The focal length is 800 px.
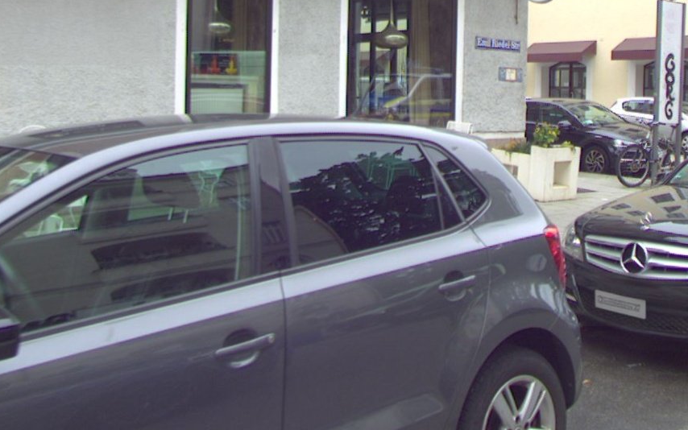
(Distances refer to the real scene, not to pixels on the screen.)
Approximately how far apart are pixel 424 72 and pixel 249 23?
312cm

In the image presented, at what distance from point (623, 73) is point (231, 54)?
20.6m

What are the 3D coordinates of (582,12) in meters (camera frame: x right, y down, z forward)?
(8.68, -7.06, 28.12)

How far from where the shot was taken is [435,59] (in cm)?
1194

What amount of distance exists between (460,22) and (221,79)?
12.6 feet

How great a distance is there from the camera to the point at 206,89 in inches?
383

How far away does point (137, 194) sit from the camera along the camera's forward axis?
3.48 metres

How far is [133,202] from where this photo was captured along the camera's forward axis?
3481mm

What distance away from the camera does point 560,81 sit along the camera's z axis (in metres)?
29.9

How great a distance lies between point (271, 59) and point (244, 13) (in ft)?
3.02

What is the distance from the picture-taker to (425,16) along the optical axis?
11.9 m

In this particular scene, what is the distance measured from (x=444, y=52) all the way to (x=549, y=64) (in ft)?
64.3

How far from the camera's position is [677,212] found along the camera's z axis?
15.4 ft

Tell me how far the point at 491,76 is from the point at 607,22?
57.1 ft

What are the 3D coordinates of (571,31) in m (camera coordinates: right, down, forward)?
(8.43, -6.51, 28.61)

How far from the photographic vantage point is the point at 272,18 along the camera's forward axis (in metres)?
9.61

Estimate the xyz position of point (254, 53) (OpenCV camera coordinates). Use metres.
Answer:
(-1.13, -1.98, 10.08)

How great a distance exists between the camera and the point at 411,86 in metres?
12.0
